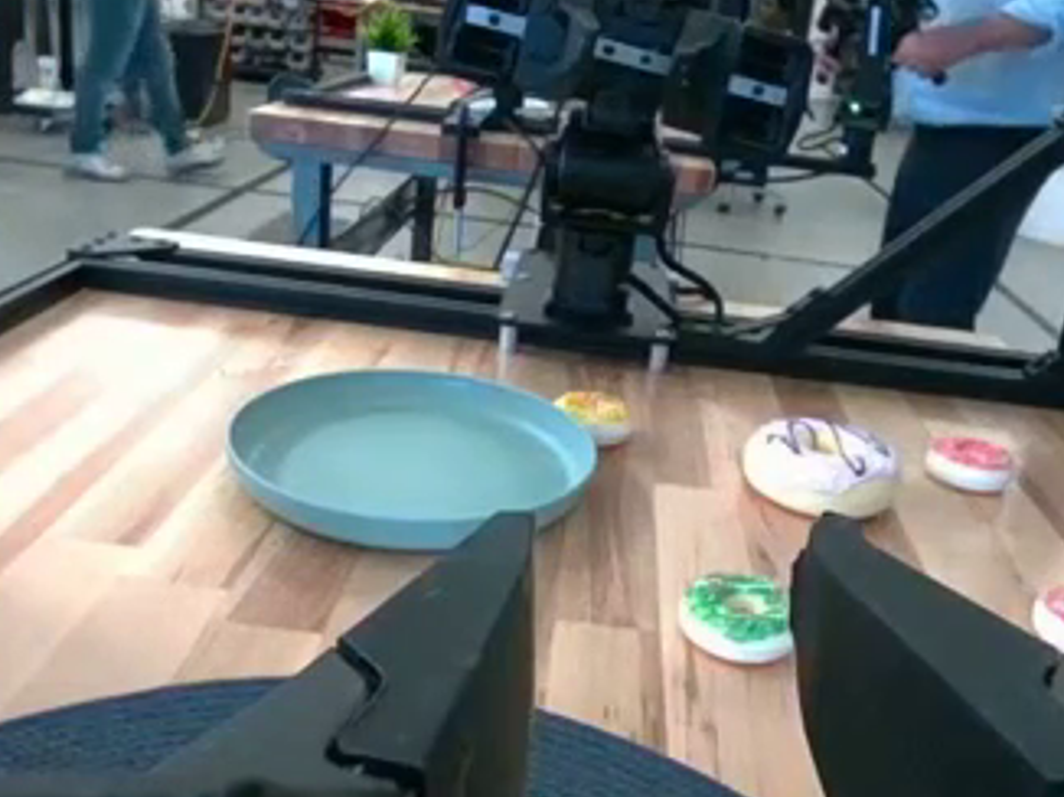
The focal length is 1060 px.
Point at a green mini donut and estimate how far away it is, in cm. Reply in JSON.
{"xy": [732, 605], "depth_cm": 44.6}
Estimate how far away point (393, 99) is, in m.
2.115
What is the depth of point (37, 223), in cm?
352.3
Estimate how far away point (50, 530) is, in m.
0.459
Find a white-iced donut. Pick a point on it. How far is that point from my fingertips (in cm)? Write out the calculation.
Where the fingertips would meet: at (683, 574), depth ≈ 11.0 cm
White-iced donut: at (820, 465), depth ≈ 57.7 cm
Forward = object depth − fingertip depth = 57.7 − 11.0 = 46.7 cm
Right of the fingertips ≈ 11.8 cm
Down from the fingertips ≈ 2.3 cm
Distance = √(forward² + right² + down²) = √(46.7² + 11.8² + 2.3²) = 48.2 cm
